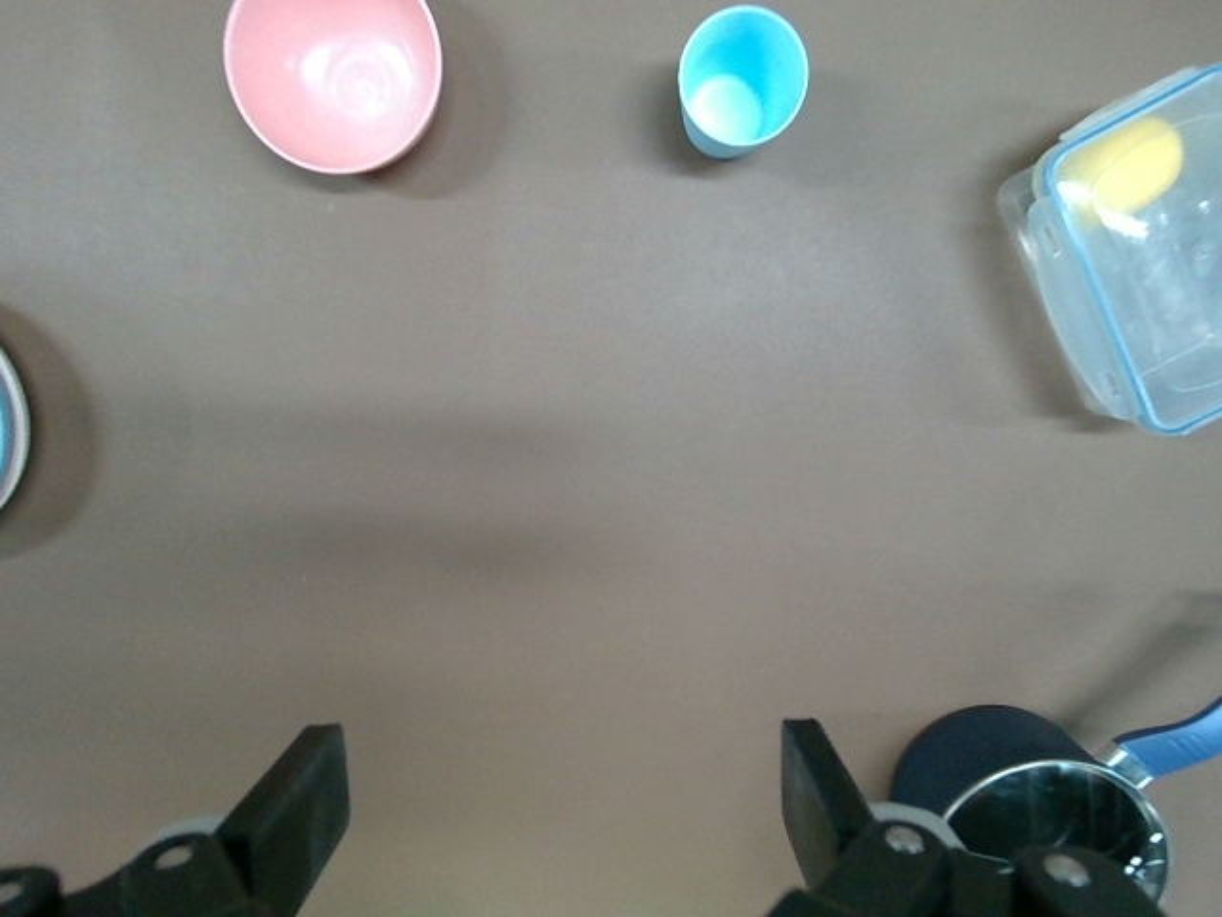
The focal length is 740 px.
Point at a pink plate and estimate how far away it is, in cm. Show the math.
Position in the image: (333, 77)
Endpoints: (230, 86), (440, 86)
Apparent size = 440 - 230 = 210 px
Actual size ≈ 13.2 cm
Depth = focal length * actual size / apparent size = 740 * 13.2 / 210 = 46.5 cm
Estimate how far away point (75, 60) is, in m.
0.50
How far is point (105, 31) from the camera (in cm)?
50.1
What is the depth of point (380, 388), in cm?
54.1
